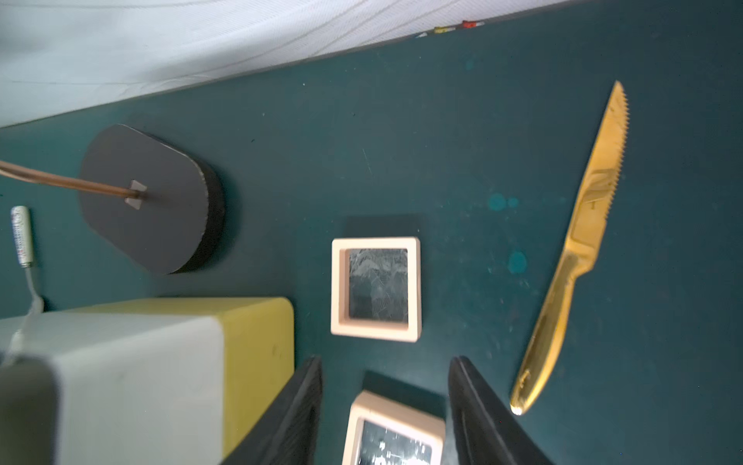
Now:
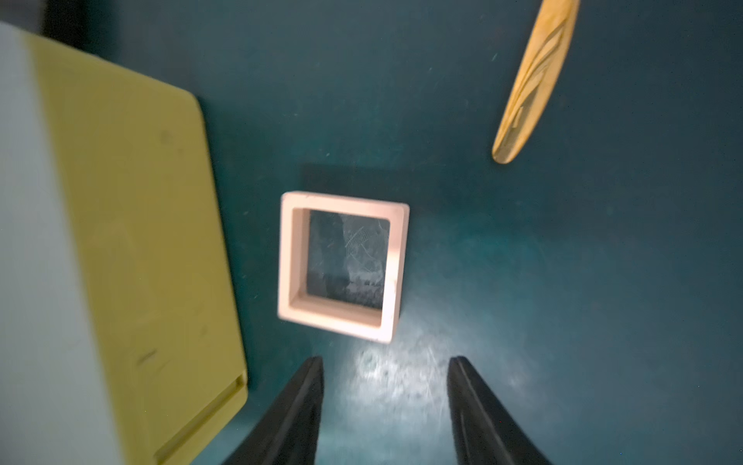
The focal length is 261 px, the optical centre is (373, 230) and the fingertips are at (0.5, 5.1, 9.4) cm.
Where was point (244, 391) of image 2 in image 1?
out of view
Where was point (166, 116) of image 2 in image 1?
[271, 335]
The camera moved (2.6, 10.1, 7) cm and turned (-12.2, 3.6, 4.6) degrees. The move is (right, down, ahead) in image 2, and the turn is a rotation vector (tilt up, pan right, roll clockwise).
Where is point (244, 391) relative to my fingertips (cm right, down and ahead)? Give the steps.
Match in image 1: out of view, so can't triangulate
Depth by eye ≈ 18.0 cm
Right of the camera ≈ -8.9 cm
Down from the camera ≈ 10.4 cm
Offset = (right, down, depth) - fingertips = (-8.9, 10.4, 18.0) - (0.5, 5.1, 9.4) = (-9.4, 5.3, 8.6) cm
Between the fingers? no
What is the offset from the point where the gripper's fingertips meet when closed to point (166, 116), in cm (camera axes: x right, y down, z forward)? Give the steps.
Match in image 1: (271, 335)
Lens distortion: small, but non-square pixels can throw off triangulation
Depth by eye ≈ 14.1 cm
Right of the camera ≈ -11.3 cm
Down from the camera ≈ -5.7 cm
Offset = (right, down, depth) - fingertips = (-11.3, -5.7, 14.1) - (0.5, 5.1, 9.4) = (-11.8, -10.8, 4.7) cm
Between the fingers? no
